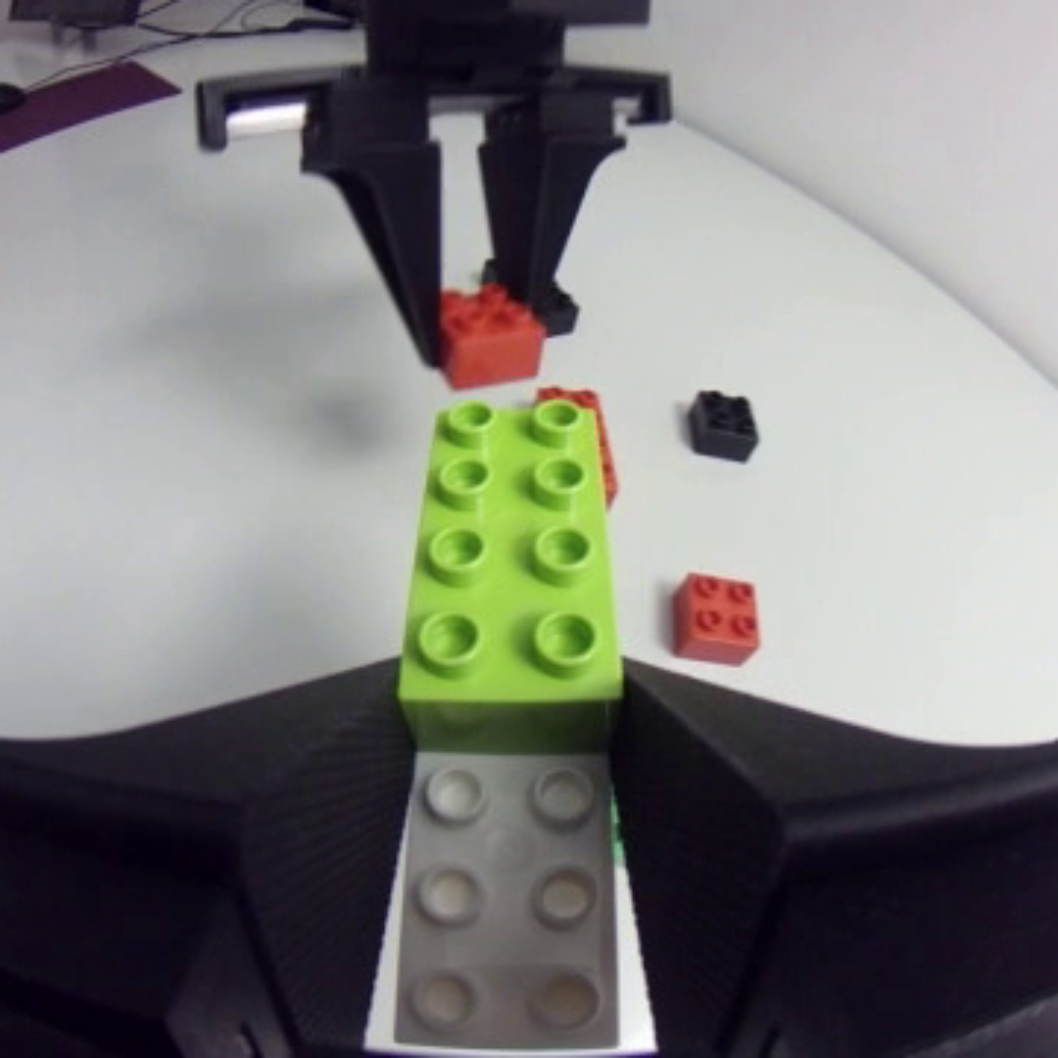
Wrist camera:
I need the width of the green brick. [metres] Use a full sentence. The green brick is approximately 0.032 m in width.
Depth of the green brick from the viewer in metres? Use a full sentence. In this image, the depth of the green brick is roughly 0.095 m.
